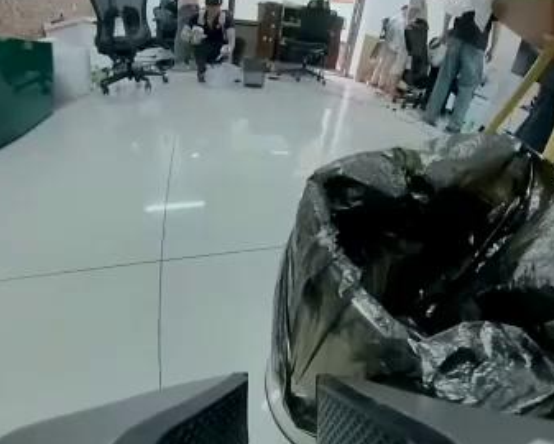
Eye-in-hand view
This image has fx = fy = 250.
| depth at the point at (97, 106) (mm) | 1537 |
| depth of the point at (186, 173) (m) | 0.792 |
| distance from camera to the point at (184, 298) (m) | 0.424 |
